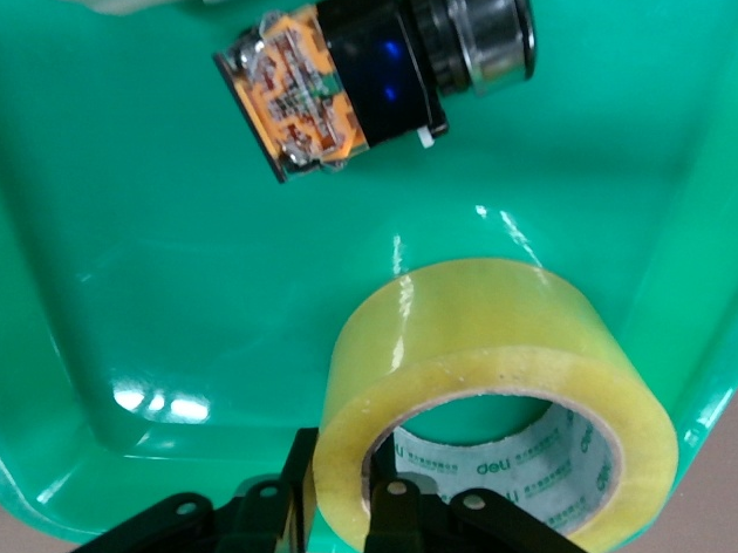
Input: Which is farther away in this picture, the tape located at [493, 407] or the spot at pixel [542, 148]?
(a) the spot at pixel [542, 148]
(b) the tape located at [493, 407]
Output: b
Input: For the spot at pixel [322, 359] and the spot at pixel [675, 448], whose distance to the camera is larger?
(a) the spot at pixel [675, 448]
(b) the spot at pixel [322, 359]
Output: b
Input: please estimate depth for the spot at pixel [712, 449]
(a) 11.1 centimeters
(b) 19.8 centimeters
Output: b
